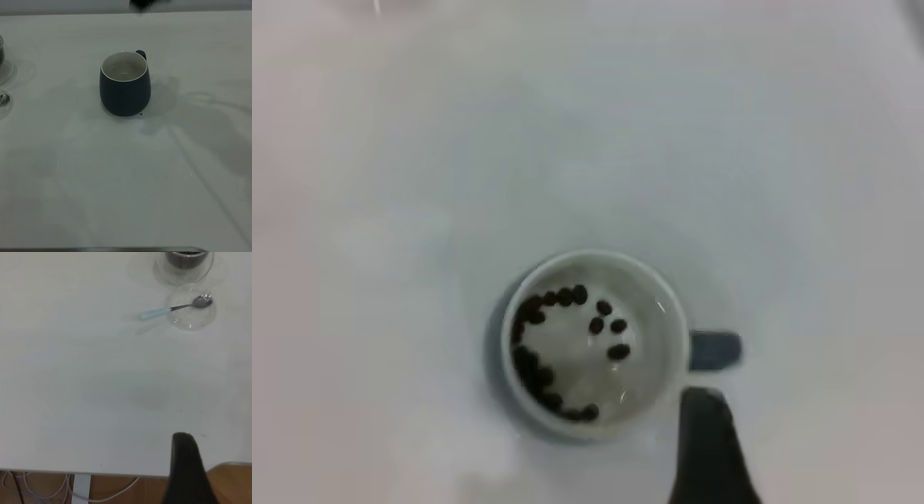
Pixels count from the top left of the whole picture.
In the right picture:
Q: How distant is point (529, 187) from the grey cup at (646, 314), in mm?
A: 96mm
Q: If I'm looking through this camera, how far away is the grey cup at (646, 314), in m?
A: 0.352m
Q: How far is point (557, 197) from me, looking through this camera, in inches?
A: 14.1in
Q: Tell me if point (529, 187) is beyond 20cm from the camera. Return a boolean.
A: true
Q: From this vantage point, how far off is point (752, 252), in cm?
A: 36.7cm
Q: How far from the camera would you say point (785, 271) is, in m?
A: 0.369m
